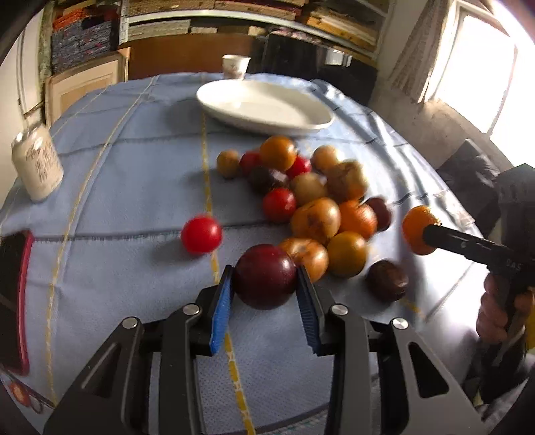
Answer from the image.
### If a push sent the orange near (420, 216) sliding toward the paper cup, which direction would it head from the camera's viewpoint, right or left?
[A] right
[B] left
B

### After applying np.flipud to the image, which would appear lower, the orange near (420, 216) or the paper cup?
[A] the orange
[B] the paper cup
B

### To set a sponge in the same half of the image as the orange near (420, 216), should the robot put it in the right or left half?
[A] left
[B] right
B

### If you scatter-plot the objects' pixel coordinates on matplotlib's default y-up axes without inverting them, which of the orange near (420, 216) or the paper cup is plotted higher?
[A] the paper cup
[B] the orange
B

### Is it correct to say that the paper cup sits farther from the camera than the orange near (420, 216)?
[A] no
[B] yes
B

